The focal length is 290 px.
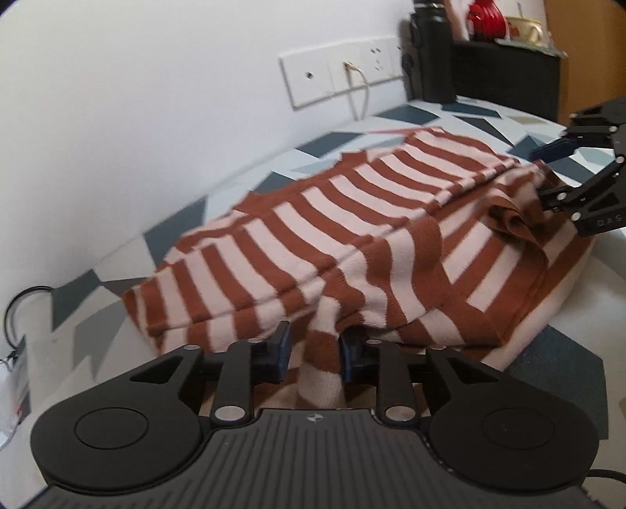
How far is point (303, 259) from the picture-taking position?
0.729ft

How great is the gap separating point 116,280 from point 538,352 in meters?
0.409

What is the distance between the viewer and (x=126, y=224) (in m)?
0.344

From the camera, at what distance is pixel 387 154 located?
1.050ft

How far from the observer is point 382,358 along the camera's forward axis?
0.290 feet

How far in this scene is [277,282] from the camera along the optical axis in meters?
0.207

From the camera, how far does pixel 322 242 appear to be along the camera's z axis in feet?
0.765

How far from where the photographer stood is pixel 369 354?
0.097 m

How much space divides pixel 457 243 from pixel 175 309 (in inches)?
8.70

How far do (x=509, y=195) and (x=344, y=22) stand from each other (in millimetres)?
417

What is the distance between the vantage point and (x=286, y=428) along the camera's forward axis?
0.055 metres

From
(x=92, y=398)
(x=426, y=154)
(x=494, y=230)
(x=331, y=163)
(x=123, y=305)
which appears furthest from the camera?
(x=331, y=163)

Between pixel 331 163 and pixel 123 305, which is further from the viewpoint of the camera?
pixel 331 163

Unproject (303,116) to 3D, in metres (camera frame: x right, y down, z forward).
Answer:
(-0.018, -0.230, 0.436)

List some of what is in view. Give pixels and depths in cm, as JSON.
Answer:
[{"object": "black flask", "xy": [432, 55], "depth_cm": 44.1}, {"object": "white wall socket panel", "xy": [344, 76], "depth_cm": 43.7}, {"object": "half-folded rust-and-cream striped knit sweater", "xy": [352, 219], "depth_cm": 24.9}, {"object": "desk", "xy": [391, 118], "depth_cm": 47.2}]

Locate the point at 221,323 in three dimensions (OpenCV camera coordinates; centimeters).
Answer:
(-6.2, 4.3, 18.3)

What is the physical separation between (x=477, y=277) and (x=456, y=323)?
0.052m

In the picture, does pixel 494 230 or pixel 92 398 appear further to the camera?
pixel 494 230
